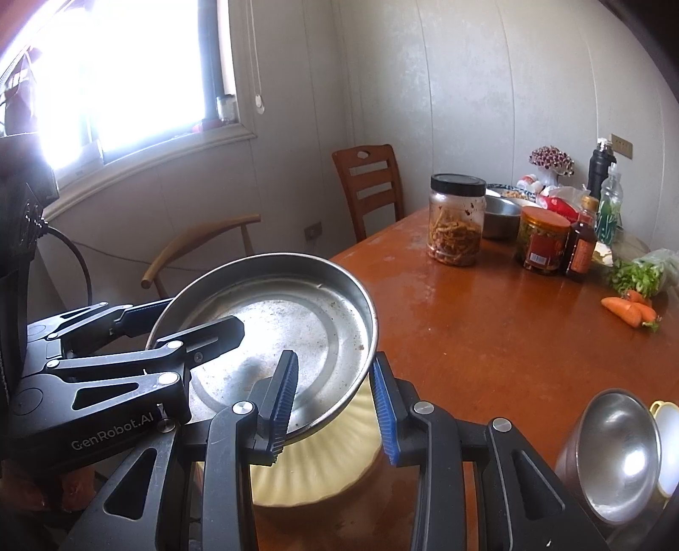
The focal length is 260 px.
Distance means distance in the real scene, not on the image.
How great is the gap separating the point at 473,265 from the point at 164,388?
0.441 m

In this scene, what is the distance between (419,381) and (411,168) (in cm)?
124.4

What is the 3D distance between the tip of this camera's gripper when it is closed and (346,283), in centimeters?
5.3

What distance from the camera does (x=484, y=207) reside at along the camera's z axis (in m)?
0.353

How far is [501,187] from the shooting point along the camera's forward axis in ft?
2.185

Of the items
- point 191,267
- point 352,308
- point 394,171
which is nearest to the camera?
point 352,308

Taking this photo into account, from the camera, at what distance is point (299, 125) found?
103.5 cm

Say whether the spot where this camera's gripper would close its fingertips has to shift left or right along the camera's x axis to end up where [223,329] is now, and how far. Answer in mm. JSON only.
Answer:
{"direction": "left", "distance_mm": 60}

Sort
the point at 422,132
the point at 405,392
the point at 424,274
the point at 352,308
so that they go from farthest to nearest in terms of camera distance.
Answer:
1. the point at 422,132
2. the point at 424,274
3. the point at 352,308
4. the point at 405,392

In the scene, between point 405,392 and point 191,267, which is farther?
point 191,267

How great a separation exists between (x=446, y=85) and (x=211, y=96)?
1.015 metres

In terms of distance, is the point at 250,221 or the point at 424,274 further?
the point at 250,221

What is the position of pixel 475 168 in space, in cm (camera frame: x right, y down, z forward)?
(64.5, -55.5, 97.9)

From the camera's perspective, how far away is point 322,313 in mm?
165

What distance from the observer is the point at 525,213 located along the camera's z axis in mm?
348

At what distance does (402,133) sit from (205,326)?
4.428 ft

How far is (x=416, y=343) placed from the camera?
27.2cm

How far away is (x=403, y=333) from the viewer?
289mm

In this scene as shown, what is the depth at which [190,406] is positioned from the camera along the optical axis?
0.399 feet

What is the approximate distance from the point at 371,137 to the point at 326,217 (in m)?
0.517

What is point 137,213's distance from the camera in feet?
2.169

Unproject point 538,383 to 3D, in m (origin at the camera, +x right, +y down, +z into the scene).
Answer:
(0.210, 0.096, 0.195)

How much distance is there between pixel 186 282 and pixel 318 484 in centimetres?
92.2

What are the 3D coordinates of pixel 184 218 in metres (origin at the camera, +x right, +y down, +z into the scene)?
(-0.539, -0.256, 0.809)

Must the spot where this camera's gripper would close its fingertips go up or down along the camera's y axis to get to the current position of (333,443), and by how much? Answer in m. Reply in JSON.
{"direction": "down", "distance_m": 0.079}

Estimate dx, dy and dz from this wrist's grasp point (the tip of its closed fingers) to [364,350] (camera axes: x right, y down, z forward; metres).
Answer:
(0.015, -0.004, 0.007)

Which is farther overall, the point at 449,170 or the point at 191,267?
the point at 449,170
